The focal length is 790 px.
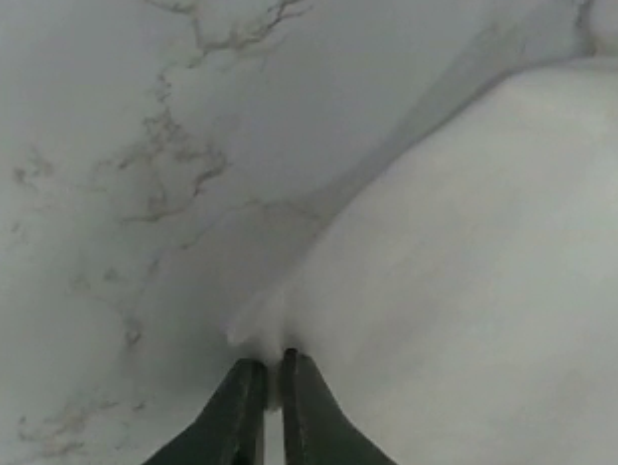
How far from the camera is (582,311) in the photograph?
17.4 cm

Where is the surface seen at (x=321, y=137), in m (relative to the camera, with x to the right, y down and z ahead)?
(0.002, -0.017, 0.148)

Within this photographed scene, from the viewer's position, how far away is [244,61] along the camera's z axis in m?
0.141

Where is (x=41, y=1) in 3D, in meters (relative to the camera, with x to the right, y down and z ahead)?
(-0.044, -0.037, 0.128)

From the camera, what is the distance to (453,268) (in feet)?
0.530

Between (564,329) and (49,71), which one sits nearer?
(49,71)

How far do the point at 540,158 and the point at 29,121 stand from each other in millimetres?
98

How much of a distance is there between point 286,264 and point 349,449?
5.9cm

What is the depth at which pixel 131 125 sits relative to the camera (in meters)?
0.136

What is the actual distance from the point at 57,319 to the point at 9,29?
0.050 meters

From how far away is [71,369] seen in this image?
0.460ft

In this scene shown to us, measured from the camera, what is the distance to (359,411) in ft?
0.531

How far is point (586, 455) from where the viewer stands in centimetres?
18.2

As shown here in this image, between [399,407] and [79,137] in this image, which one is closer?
[79,137]

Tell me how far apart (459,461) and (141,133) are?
0.098 meters

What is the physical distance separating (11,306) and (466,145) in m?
0.090

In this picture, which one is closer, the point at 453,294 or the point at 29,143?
the point at 29,143

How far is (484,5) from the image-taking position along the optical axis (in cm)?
15.4

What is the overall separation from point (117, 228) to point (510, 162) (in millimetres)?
78

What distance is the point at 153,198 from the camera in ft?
0.458

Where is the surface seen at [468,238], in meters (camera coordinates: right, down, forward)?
(0.032, 0.001, 0.161)
